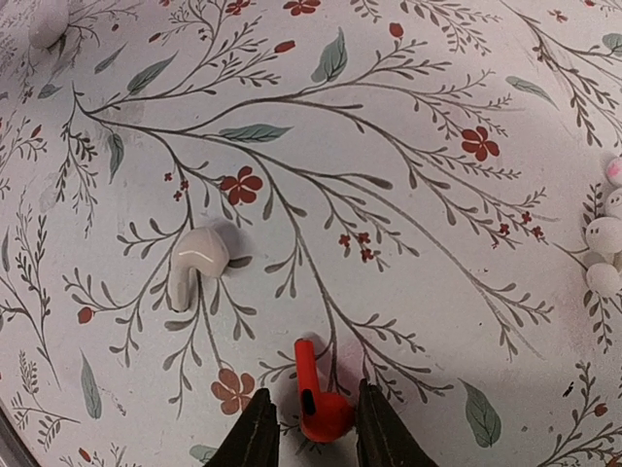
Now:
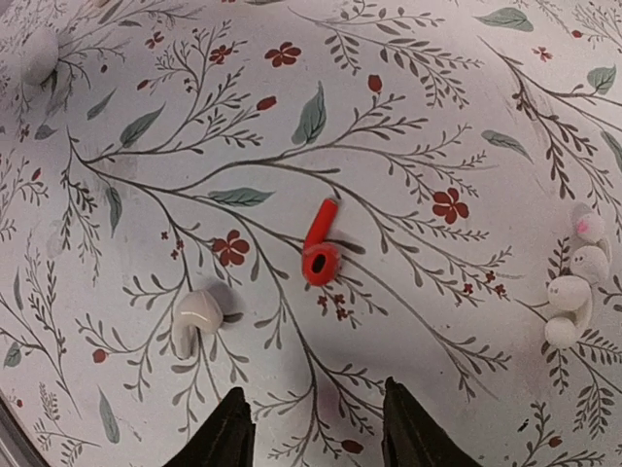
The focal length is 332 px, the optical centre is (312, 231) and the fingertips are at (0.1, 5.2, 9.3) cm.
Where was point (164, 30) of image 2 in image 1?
out of view
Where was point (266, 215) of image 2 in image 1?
[283, 150]
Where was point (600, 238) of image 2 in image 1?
out of view
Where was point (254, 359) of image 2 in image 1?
[262, 310]
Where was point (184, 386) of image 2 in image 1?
[178, 346]
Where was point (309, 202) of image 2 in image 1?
[330, 137]
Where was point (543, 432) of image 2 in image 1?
[589, 398]
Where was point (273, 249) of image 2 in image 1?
[289, 185]
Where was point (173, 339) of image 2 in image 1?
[169, 290]
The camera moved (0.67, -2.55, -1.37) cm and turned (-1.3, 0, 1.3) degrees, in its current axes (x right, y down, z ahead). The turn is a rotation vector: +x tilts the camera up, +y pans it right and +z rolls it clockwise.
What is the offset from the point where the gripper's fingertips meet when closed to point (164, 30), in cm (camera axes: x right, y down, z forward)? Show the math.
Same point in image 1: out of view, so can't triangulate
Depth by eye ≈ 16.8 cm
Right of the camera ≈ -9.3 cm
Down from the camera ≈ -12.6 cm
From the fingertips = (right, down, depth) - fingertips = (-9.3, -12.6, 16.8) - (0.1, 5.2, 9.3) = (-9.4, -17.8, 7.5) cm
Between the fingers? no
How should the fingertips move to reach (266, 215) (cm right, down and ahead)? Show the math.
Same point in image 1: (283, 150)
Lens distortion: small
Corrected for the turn = (283, 150) rotated by (1.3, 0, -1.3) degrees = (281, 143)
Disparity in y = 143 - 215 = -72 px
Pixels from centre = 143 - 231 = -88 px
Depth = (focal length × move down - pixels from centre × move ahead) / disparity = (332 × (-2.55) - (-88) × (-1.37)) / (-72) = (-846.6 - 120.56) / (-72) = -967.16 / (-72) = 13.4 cm
Right of the camera = (x - centre x) × depth / focal length = (266 - 312) × 13.4 / 332 = -1.9 cm
Down from the camera = (y - centre y) × depth / focal length = (215 - 231) × 13.4 / 332 = -0.6 cm
From the fingertips = (right, down, depth) - fingertips = (-1.9, -0.6, 13.4) - (0.1, 5.2, 9.3) = (-2.0, -5.8, 4.1) cm
Between the fingers? no
